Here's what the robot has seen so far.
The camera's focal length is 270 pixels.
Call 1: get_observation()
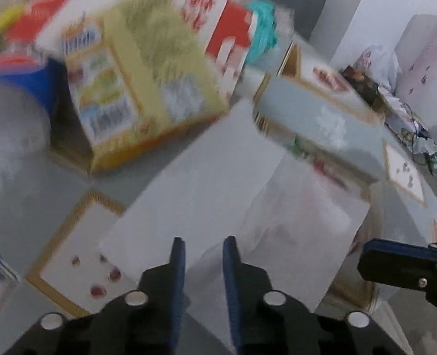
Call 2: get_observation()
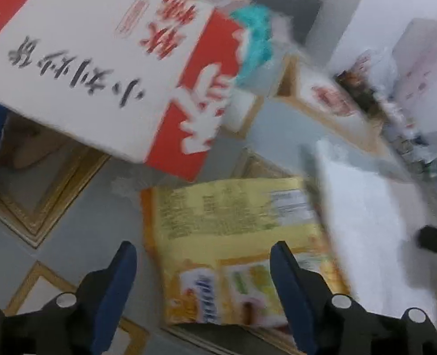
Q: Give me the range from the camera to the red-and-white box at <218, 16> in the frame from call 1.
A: approximately 173 mm
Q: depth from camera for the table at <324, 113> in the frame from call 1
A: approximately 256 mm
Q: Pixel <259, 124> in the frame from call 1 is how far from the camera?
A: approximately 219 mm
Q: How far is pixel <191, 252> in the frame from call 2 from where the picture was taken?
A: approximately 127 mm
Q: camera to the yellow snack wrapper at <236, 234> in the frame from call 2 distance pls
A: approximately 138 mm
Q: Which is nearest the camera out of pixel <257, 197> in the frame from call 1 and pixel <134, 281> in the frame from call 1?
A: pixel <134, 281> in the frame from call 1
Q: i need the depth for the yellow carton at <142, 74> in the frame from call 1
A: approximately 138 mm
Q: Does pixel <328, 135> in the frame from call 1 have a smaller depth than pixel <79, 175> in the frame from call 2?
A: no
